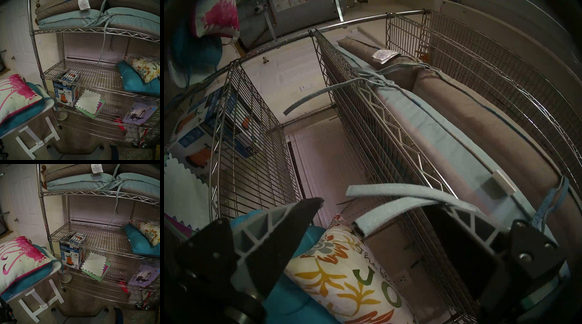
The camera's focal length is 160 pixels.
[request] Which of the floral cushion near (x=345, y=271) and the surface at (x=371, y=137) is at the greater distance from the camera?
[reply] surface at (x=371, y=137)
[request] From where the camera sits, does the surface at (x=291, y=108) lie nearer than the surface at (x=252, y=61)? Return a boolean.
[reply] True
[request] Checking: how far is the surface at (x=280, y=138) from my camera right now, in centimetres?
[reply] 84.8
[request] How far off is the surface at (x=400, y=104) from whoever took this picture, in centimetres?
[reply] 34.2
